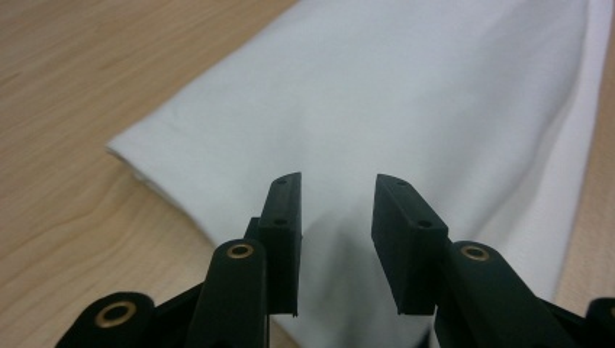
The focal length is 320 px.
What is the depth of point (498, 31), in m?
0.194
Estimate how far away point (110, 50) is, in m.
0.240
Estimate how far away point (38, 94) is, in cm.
21.2
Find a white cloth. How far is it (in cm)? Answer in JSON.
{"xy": [434, 93], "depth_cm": 16.7}
